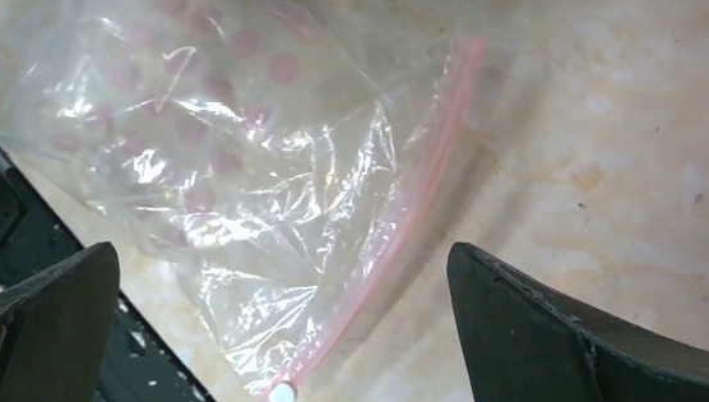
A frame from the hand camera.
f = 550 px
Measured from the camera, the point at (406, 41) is 38.5 cm away.
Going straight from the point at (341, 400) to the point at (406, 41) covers 24.8 cm.
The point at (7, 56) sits 48.5 cm from the camera.
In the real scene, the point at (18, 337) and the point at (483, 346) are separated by 9.3 cm, point to point.
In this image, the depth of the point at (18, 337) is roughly 8.7 cm.
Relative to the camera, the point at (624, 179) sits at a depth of 34.2 cm.
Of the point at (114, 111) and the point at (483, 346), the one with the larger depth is the point at (114, 111).
